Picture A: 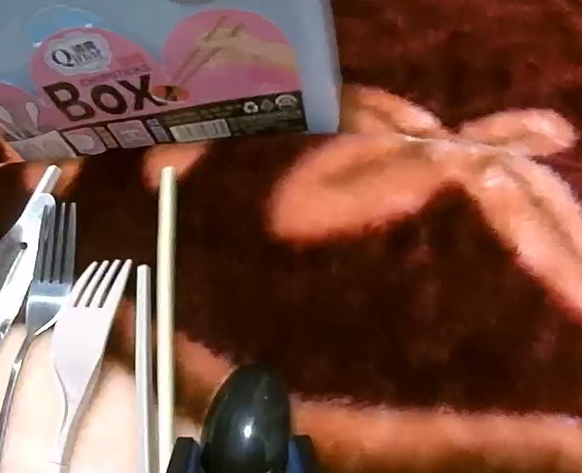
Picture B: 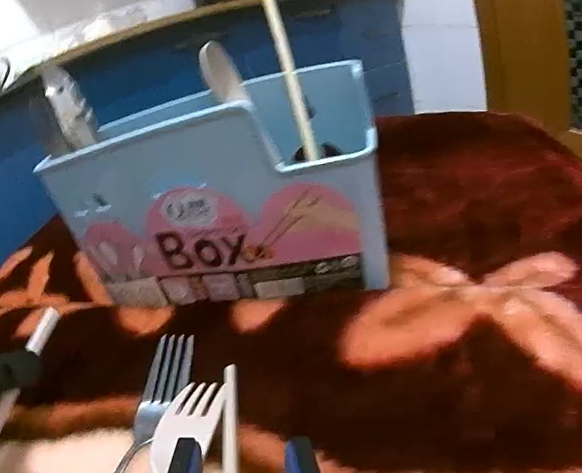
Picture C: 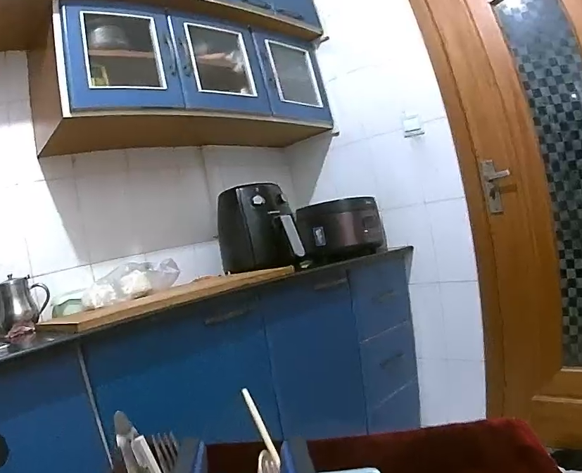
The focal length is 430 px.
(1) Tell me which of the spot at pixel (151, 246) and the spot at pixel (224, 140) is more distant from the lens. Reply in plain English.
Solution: Between the spot at pixel (151, 246) and the spot at pixel (224, 140), the object deeper in the scene is the spot at pixel (224, 140).
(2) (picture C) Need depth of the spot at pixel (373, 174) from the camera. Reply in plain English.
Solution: The distance between the lens and the spot at pixel (373, 174) is 66.8 in.
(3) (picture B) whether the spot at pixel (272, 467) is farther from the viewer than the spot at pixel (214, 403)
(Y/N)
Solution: N
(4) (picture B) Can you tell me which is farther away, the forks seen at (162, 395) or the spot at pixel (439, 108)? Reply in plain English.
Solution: Of the forks seen at (162, 395) and the spot at pixel (439, 108), the more distant from the viewpoint is the spot at pixel (439, 108).
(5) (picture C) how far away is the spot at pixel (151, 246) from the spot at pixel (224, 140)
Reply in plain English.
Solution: The straight-line distance between the spot at pixel (224, 140) and the spot at pixel (151, 246) is 20.0 in.
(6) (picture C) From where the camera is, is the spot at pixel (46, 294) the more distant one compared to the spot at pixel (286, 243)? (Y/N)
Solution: N
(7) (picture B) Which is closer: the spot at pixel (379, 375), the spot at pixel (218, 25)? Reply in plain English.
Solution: Of the two, the spot at pixel (379, 375) and the spot at pixel (218, 25), the one nearest the camera is the spot at pixel (379, 375).
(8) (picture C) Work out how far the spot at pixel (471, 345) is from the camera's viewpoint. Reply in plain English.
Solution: The distance from the camera to the spot at pixel (471, 345) comes out to 58.2 in.
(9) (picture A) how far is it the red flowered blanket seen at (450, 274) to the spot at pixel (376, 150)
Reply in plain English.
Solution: The real-world distance between the red flowered blanket seen at (450, 274) and the spot at pixel (376, 150) is approximately 2.4 in.
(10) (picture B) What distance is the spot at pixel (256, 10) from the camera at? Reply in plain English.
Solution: In camera coordinates, the spot at pixel (256, 10) has a depth of 37.9 in.
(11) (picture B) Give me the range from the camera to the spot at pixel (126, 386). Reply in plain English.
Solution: The scene depth at the spot at pixel (126, 386) is 7.7 in.
